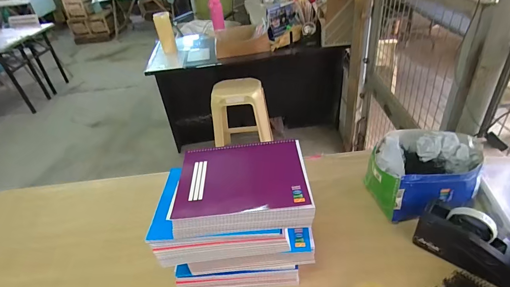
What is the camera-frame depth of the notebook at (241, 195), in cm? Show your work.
Opposite edges: (168, 217), (314, 202)
Real size parallel to the image plane ≈ 29.5 cm
Apparent size = √((314 − 168)² + (217 − 202)²) = 147 px
Focal length ≈ 300 px
Distance = focal length × real size ÷ apparent size = 300 × 29.5 ÷ 147 = 60.2 cm
